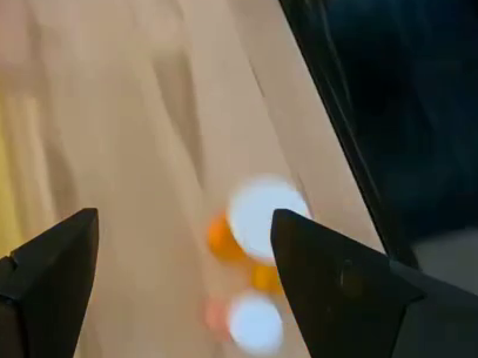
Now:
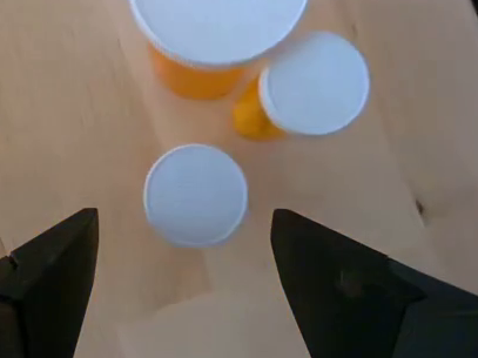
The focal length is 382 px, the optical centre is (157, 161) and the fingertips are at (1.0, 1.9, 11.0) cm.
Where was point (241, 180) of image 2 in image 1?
[274, 317]
